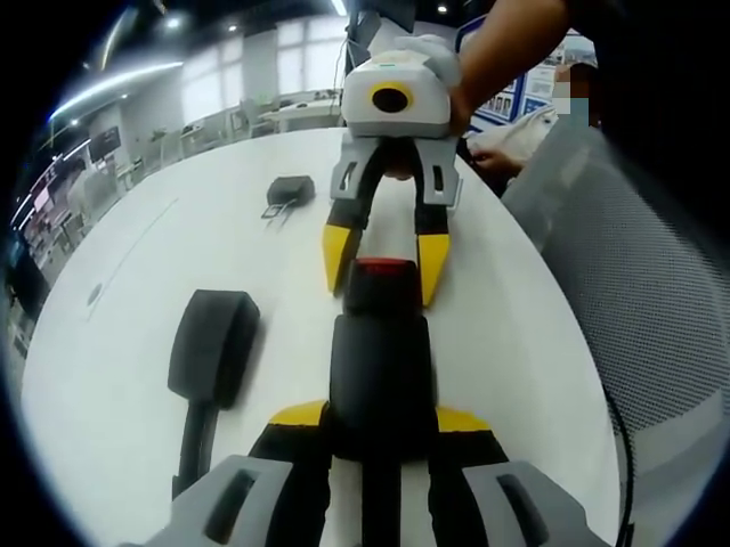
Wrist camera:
range to the spot at pixel (511,354)	150 mm
range to the spot at pixel (440,277)	197 mm
range to the spot at pixel (295,409)	95 mm
range to the spot at pixel (298,286)	184 mm
range to the spot at pixel (446,163)	159 mm
range to the spot at pixel (187,213)	276 mm
